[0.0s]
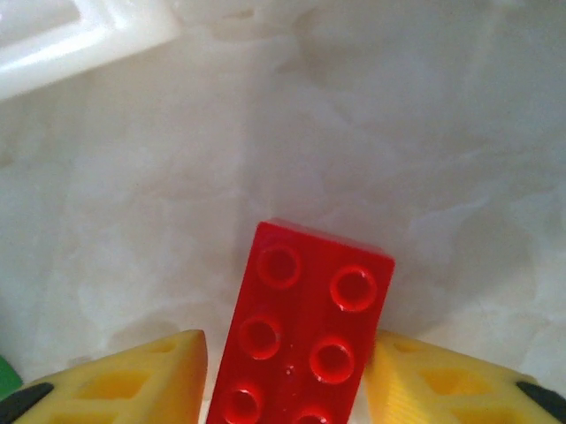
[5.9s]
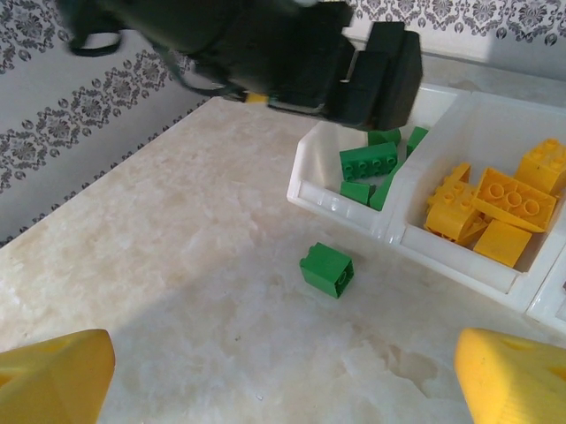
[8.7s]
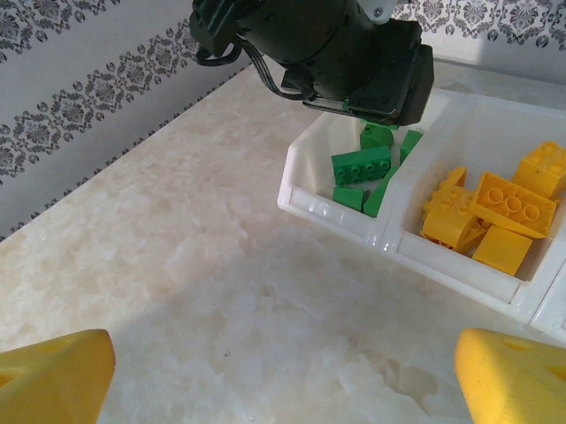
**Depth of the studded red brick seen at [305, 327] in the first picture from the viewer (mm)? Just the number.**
76

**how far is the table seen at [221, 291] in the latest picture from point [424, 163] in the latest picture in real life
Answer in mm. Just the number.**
229

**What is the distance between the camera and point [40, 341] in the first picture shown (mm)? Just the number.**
109

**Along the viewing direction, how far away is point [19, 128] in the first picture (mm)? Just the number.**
108

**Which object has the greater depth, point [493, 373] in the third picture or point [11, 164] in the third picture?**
point [11, 164] in the third picture

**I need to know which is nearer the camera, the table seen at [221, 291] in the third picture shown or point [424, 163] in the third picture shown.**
point [424, 163] in the third picture shown

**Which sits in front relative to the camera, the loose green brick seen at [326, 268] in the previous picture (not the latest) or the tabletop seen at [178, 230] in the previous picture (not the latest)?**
loose green brick

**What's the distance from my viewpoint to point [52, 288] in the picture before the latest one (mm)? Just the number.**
427

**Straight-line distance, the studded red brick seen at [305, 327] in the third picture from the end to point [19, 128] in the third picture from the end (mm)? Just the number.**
107

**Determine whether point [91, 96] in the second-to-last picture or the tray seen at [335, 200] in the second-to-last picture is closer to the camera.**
tray seen at [335, 200] in the second-to-last picture

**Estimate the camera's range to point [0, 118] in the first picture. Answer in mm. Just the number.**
109

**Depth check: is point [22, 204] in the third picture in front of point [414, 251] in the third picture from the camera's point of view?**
No

